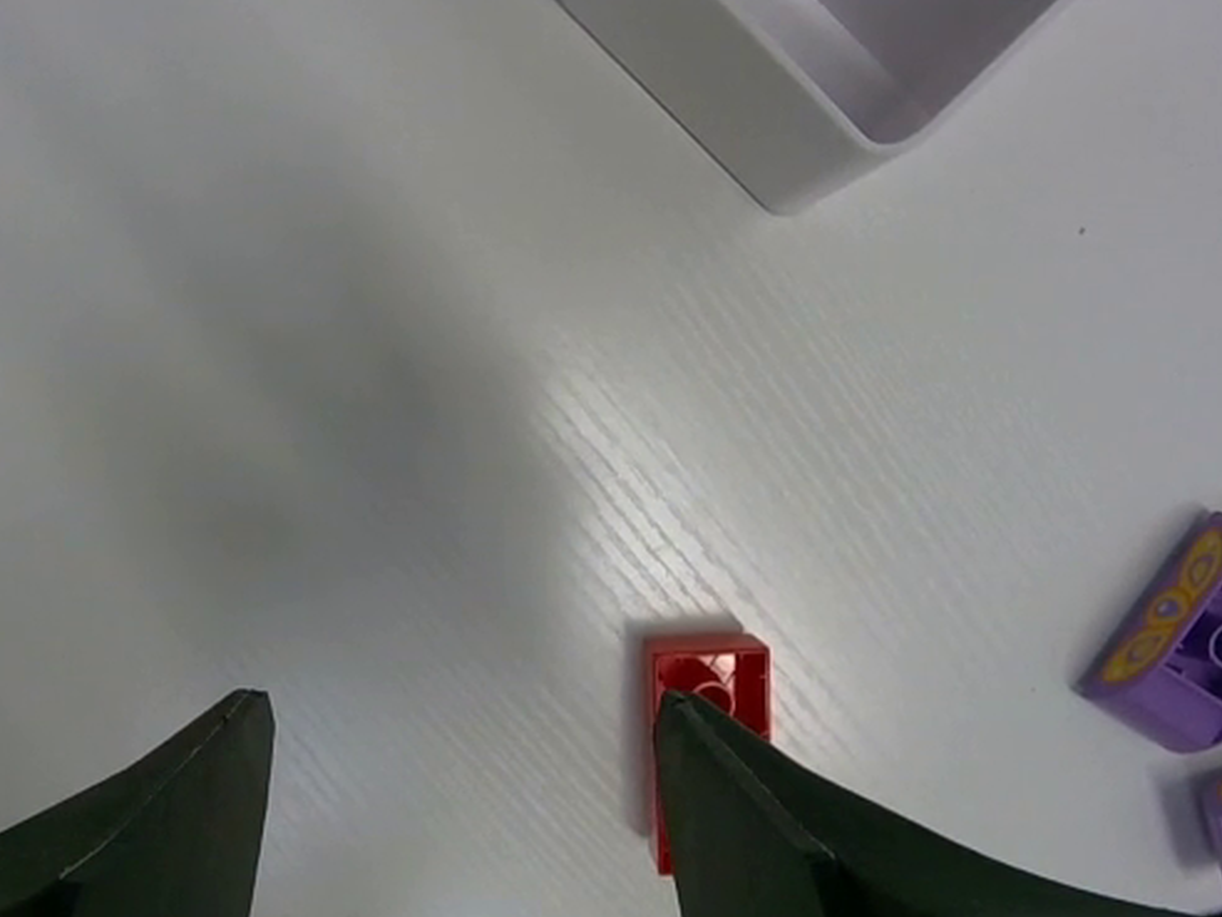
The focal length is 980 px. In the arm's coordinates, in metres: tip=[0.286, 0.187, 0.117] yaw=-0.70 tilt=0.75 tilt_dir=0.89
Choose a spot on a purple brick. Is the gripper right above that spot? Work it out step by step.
Purple brick: at (1176, 672)
Going straight down, the gripper lands at: (475, 598)
Error right in the picture ≈ 0.189 m
Error up in the picture ≈ -0.018 m
Picture right, in the arm's axes = (cos(yaw), sin(yaw)) = (cos(-0.70), sin(-0.70)) = (0.765, -0.644)
Picture up, in the arm's axes = (-sin(yaw), cos(yaw)) = (0.644, 0.765)
Move = error right · picture right + error up · picture up = 0.189 · (0.765, -0.644) + (-0.018) · (0.644, 0.765) = (0.133, -0.135) m
New position = tip + move = (0.286, 0.187) + (0.133, -0.135) = (0.419, 0.052) m
Distance to move = √(0.133² + (-0.135)²) = 0.190 m
Lined up (within 0.02 m)? 0.190 ≥ 0.02, so no
